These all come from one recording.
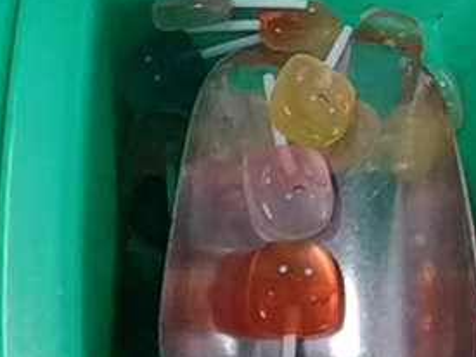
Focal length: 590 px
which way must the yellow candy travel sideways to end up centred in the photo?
left
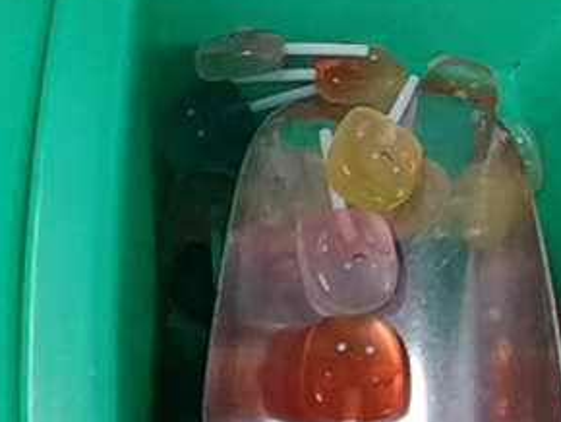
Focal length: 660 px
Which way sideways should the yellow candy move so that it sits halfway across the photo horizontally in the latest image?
left
